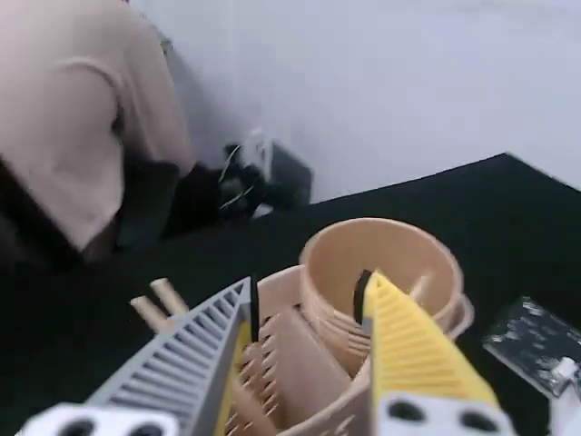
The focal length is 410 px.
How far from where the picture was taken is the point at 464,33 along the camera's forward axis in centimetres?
62.1

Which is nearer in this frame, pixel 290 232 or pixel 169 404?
pixel 169 404

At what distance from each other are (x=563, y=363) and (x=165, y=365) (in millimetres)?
379

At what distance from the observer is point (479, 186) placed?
0.53m

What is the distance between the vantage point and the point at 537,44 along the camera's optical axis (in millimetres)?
548

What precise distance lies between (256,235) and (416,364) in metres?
0.37

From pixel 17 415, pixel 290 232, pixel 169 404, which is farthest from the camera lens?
pixel 290 232

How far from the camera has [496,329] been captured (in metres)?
0.37

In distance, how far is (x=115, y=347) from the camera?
1.164 ft

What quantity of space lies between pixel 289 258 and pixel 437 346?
0.33 m

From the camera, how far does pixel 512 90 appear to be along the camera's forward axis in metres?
0.59

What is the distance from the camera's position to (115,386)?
0.268 ft

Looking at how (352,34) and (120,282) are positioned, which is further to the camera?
(352,34)

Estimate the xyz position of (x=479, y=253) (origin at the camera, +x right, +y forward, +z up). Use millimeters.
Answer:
(207, 444, -35)

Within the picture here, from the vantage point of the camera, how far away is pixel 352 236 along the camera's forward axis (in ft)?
0.77

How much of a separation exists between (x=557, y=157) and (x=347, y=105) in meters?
0.42

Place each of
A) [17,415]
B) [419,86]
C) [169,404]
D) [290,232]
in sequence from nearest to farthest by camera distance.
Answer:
[169,404] < [17,415] < [290,232] < [419,86]

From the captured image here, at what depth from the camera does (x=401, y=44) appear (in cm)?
71.6

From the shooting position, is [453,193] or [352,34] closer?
[453,193]

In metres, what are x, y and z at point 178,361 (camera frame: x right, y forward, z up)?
(-0.024, 0.091, -0.031)

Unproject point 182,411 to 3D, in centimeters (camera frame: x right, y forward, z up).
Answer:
(-2.0, 7.9, -3.6)

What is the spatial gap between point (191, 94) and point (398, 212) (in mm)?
967

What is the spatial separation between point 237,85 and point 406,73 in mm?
613
